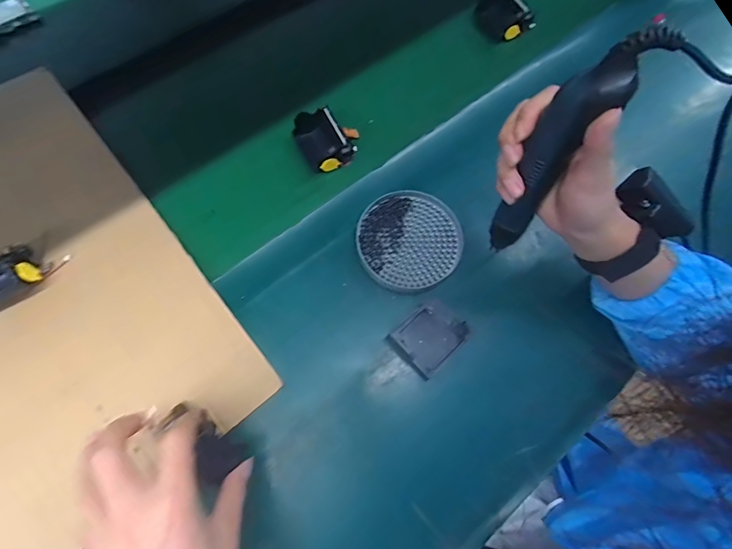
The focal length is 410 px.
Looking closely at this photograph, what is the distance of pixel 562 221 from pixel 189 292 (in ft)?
1.210

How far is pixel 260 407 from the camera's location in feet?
1.317

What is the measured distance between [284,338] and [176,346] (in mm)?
111

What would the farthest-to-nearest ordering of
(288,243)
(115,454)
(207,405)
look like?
(288,243) → (207,405) → (115,454)

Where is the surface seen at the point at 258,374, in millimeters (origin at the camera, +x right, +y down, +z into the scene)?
(-107, 100, 411)

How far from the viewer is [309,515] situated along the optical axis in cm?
39.8

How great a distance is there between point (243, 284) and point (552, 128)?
1.042 feet

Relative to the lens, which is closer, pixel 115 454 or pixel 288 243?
pixel 115 454

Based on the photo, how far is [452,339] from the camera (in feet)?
1.393

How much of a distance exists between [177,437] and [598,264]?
376mm

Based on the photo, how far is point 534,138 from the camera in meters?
0.313

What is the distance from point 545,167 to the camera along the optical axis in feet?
1.053

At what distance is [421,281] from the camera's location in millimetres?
438

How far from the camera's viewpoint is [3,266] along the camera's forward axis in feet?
1.285

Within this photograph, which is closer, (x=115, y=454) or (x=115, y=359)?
(x=115, y=454)

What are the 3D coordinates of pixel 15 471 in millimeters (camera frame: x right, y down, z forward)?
(-316, 177, 371)

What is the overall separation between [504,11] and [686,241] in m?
0.421

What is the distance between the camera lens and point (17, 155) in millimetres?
475

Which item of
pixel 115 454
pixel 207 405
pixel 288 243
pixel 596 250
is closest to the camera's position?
pixel 115 454

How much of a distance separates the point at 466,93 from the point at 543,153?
2.060 ft

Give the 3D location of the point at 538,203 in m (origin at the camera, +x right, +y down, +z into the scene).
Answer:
(0.149, -0.061, 0.357)

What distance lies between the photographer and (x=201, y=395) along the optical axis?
404mm

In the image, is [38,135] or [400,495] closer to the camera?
[400,495]
